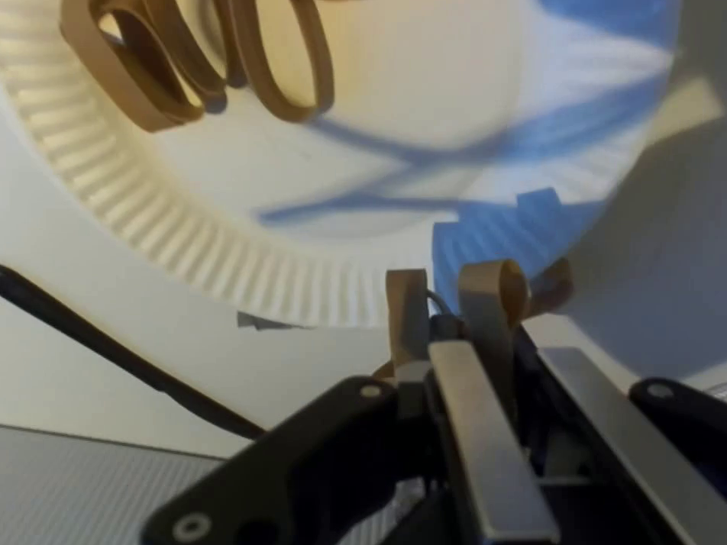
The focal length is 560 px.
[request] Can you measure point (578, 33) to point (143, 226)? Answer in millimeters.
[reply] 178 millimeters
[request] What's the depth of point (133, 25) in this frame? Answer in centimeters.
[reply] 18.8 centimeters
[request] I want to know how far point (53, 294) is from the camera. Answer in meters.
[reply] 0.297 meters
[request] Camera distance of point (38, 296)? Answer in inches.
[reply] 11.7 inches
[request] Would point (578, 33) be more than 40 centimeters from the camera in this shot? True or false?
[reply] false
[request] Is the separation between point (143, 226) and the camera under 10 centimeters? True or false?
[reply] false
